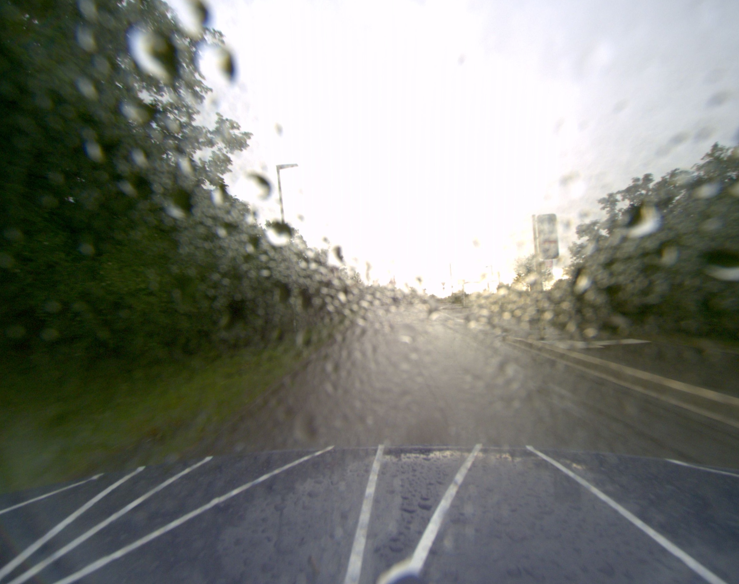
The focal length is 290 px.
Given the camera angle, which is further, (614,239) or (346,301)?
(346,301)

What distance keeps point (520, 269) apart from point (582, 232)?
38784 millimetres

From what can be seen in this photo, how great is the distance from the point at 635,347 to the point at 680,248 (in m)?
2.76

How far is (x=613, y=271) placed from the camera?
786 cm

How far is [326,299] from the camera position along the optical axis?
14609 millimetres

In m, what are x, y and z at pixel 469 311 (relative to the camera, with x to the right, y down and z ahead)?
(7.18, 1.44, 20.23)

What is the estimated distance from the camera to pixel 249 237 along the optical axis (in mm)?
12501

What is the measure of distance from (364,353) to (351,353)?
0.43 m

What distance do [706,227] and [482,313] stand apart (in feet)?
39.8

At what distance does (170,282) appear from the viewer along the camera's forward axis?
6.79 metres

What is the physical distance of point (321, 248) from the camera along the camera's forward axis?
3181 centimetres

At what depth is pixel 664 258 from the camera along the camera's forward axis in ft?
22.6

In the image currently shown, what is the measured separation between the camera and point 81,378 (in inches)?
214

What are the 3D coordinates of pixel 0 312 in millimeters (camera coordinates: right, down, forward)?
(-7939, 459, 6562)

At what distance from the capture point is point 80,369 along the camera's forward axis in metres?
5.70

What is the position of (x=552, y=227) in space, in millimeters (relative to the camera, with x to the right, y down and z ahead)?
(5339, -1873, 8198)

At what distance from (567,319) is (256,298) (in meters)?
12.7

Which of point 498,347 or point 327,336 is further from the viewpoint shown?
point 327,336

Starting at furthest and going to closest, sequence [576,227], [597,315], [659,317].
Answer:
1. [576,227]
2. [597,315]
3. [659,317]

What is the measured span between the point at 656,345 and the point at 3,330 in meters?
13.8

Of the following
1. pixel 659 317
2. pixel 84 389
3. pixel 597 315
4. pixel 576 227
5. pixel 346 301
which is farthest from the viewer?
pixel 346 301

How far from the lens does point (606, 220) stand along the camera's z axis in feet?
32.9

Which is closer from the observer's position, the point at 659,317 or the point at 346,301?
the point at 659,317
